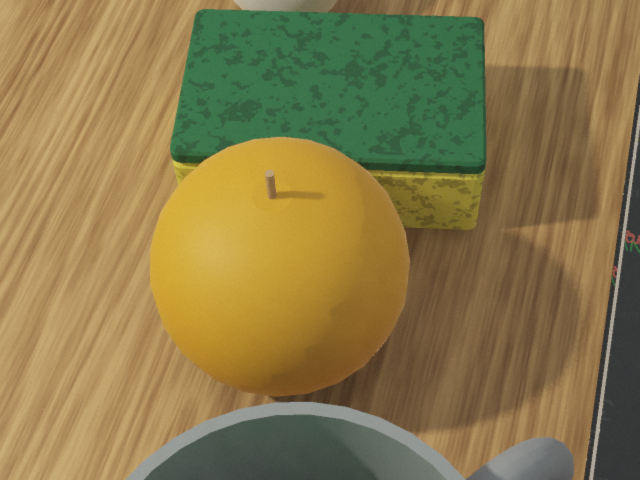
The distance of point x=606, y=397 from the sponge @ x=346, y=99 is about 12.8 centimetres.
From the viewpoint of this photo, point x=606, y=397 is 31.5 centimetres away.
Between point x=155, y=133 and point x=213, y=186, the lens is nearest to point x=213, y=186.
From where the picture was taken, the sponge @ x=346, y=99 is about 36.0 centimetres away.
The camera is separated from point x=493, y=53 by 42.3 centimetres.
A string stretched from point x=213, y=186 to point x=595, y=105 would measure 17.2 centimetres.
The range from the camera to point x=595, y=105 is 40.6 centimetres.
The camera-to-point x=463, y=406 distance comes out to 33.9 centimetres.
